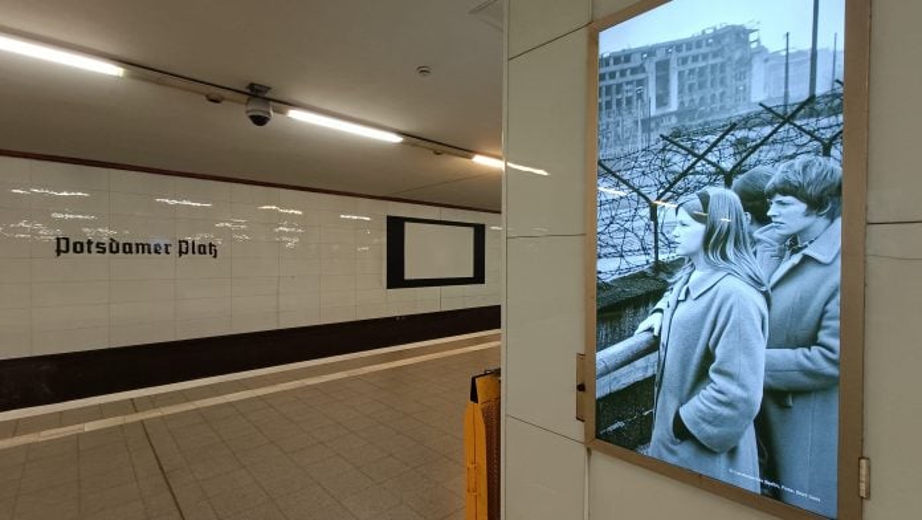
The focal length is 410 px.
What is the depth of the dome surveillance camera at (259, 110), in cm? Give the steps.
Edge pixels: (258, 98), (258, 126)
Real size ≈ 24.0 cm
Apparent size = 126 - 98 = 28 px
Depth = focal length × real size / apparent size = 410 × 24.0 / 28 = 351.4 cm
